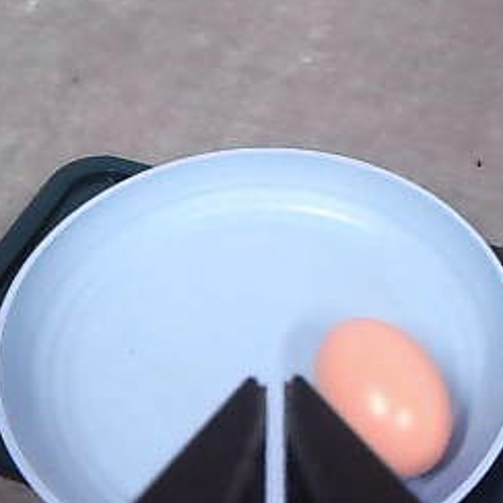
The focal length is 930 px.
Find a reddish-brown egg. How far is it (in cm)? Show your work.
Location: (374, 374)
Endpoints: (330, 331), (446, 447)
Span in pixels = √((446 − 330)² + (447 − 331)²) = 164 px
Real span ≈ 6.0 cm
Depth = focal length × real span ÷ span in pixels = 930 × 6.0 ÷ 164 = 34.0 cm
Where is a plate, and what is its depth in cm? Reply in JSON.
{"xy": [205, 275], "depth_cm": 40.4}
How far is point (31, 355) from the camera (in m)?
0.36
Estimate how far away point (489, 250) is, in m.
0.38
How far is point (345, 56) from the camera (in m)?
0.54
